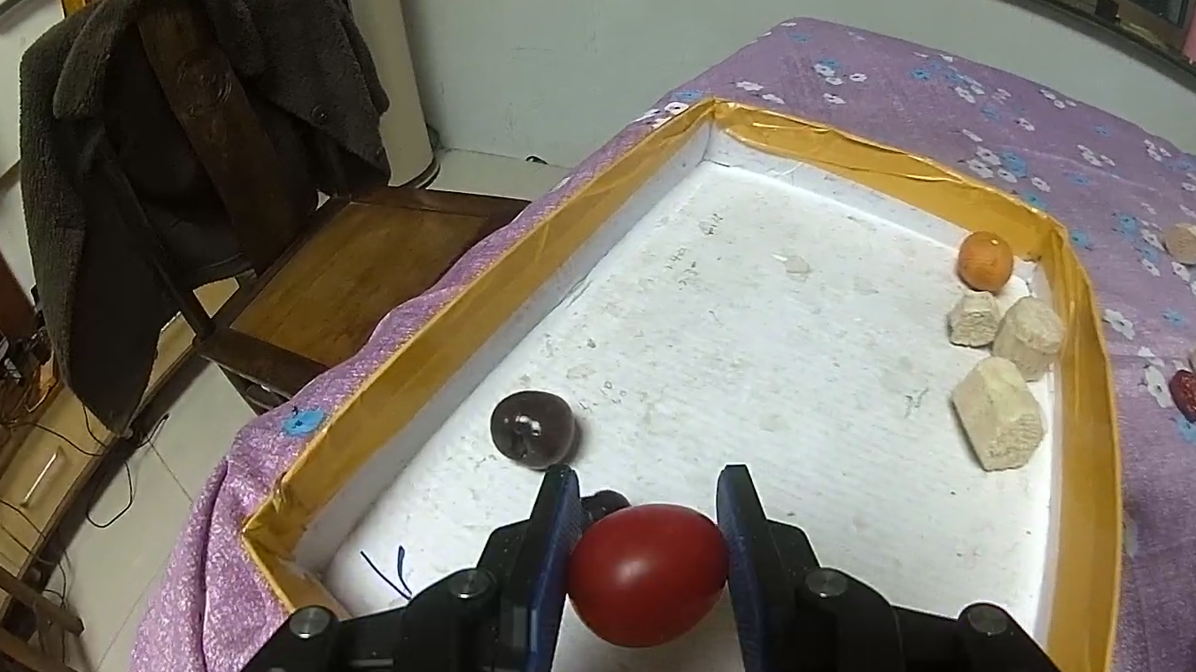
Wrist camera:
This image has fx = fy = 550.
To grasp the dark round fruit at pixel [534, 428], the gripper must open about 3cm.
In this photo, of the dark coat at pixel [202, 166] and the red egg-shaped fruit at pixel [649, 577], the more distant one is the dark coat.
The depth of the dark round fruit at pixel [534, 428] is 16cm.
